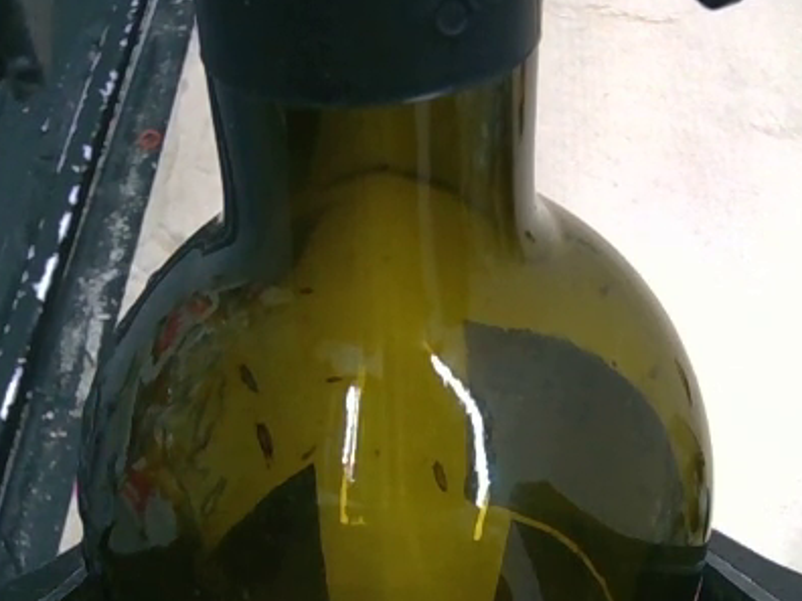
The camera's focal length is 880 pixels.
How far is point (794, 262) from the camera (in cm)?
35.5
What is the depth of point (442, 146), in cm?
7.8
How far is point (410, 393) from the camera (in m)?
0.08
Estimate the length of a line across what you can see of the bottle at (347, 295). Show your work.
Actual size ≈ 5.7 cm
Edges: (142, 295), (651, 295)
Size in pixels = 651 − 142 = 509 px
